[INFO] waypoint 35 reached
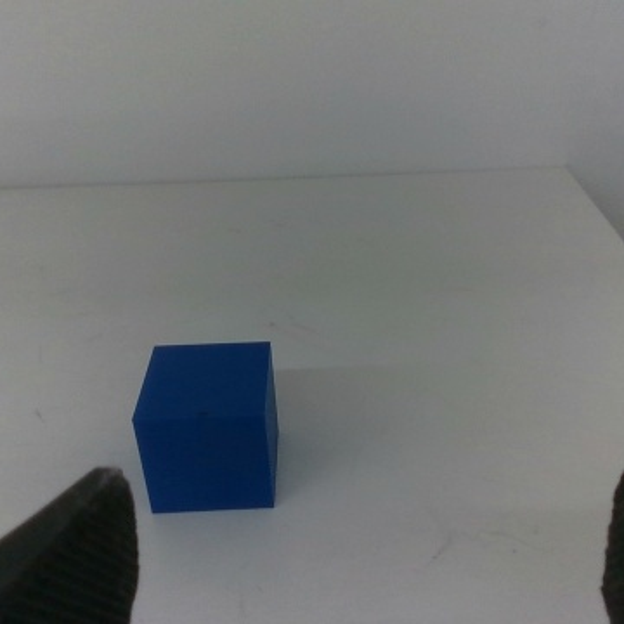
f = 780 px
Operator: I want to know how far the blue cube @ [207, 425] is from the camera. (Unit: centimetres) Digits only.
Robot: 29.7
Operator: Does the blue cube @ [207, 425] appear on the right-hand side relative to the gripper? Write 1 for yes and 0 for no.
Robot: 0
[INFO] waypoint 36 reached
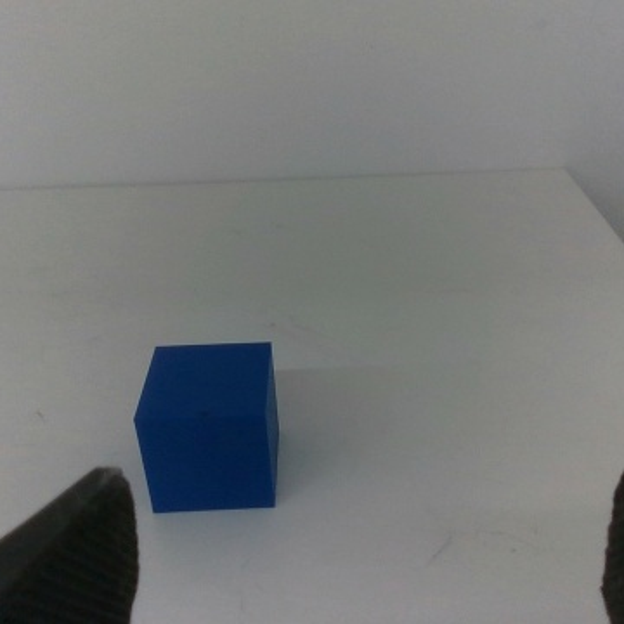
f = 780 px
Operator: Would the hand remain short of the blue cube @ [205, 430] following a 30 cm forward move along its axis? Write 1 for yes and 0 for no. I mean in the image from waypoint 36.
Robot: 0
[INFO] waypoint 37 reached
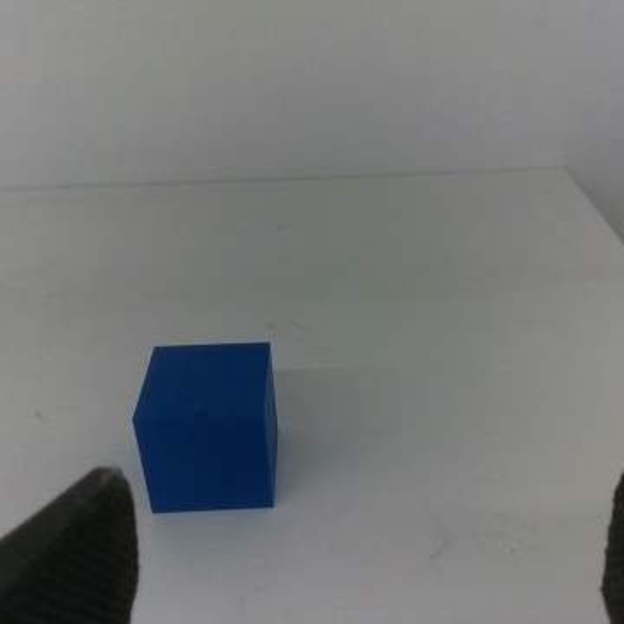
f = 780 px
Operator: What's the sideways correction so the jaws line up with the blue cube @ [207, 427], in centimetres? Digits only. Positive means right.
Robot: -5.4
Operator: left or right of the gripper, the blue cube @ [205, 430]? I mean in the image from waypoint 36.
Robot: left
